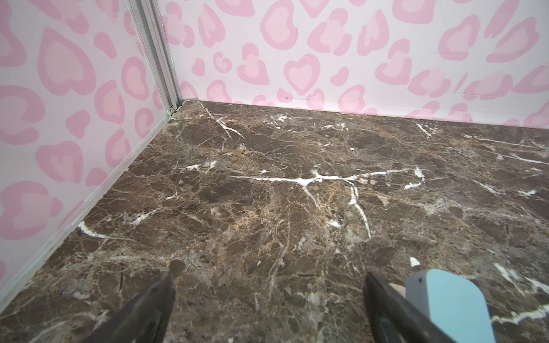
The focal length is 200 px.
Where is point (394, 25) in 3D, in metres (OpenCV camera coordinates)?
(0.208, -0.238, 0.351)

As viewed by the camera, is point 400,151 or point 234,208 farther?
point 400,151

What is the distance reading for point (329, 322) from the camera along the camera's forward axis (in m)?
0.17

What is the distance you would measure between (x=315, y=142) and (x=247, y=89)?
0.685ft

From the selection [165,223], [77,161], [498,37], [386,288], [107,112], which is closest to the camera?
[386,288]

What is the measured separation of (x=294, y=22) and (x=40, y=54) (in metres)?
0.36

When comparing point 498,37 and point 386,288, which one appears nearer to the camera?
point 386,288

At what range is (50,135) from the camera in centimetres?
23.9

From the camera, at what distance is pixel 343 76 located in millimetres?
408

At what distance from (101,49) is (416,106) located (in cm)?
59.0

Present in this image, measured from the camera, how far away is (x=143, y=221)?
223 mm

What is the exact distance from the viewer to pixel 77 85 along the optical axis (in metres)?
0.27

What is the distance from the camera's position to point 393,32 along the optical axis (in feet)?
1.17

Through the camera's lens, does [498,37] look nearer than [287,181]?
No

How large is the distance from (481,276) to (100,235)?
1.295 ft

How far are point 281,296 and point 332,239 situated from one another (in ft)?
0.26

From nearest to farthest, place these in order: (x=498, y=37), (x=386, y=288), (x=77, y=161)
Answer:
(x=386, y=288) → (x=77, y=161) → (x=498, y=37)

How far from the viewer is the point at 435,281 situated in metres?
0.13

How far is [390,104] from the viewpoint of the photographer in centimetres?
43.5

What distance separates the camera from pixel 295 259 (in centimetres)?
20.4

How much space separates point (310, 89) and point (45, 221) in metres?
0.48

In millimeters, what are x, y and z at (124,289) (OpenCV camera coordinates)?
(-138, 101, 175)

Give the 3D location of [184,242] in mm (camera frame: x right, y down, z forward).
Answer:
(-98, 71, 209)
